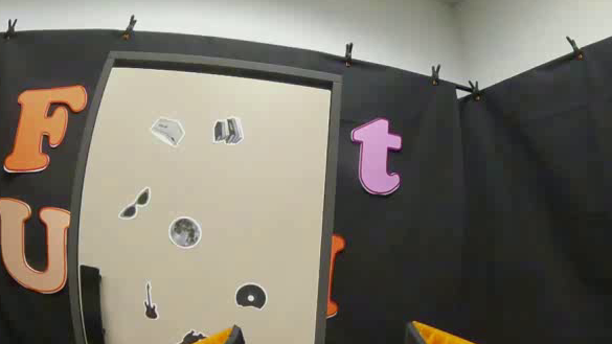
[request] Depth to the dark handle seen at (91, 307), please.
(A) 15 inches
(B) 6 inches
(C) 3 inches
(D) 9 inches
[reply] (A)
[request] depth of the spot at (502, 160)
(A) 11 inches
(B) 40 inches
(C) 79 inches
(D) 21 inches
[reply] (B)
[request] Which one's further back, the spot at (201, 303) or the spot at (454, 14)?
(A) the spot at (454, 14)
(B) the spot at (201, 303)
[reply] (A)
[request] Can you tell how far the spot at (398, 198) is from the camera?
(A) 42 inches
(B) 24 inches
[reply] (A)
